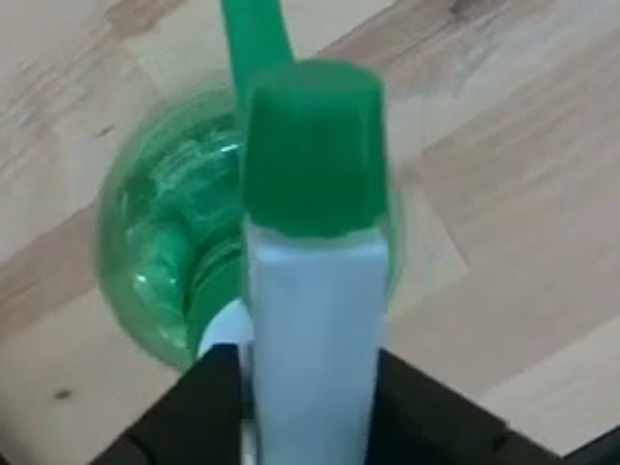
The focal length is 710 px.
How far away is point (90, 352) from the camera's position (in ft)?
0.831

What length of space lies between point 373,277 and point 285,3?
0.552ft

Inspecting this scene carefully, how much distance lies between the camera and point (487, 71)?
24.2 centimetres

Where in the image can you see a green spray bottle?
[180,246]

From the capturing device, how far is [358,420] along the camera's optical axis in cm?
8.7

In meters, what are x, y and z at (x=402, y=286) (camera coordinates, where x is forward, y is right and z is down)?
(0.262, 0.032, 0.019)

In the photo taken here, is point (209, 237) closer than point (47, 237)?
Yes

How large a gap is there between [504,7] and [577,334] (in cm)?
12.3

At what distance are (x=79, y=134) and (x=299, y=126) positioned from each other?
0.577 ft

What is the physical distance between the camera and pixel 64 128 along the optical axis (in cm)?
22.7

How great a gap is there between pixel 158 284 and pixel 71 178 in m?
0.107

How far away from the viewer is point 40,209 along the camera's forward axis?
0.769 ft

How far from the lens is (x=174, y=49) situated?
225 mm

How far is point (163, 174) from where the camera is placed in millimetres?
145

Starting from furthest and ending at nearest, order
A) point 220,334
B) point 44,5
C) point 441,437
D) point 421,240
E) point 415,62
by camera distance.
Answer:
point 421,240
point 415,62
point 44,5
point 220,334
point 441,437

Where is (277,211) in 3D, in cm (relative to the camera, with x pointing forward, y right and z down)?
(7.5, -0.4, -0.2)

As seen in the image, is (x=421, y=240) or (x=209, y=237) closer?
(x=209, y=237)

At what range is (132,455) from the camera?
0.223 ft
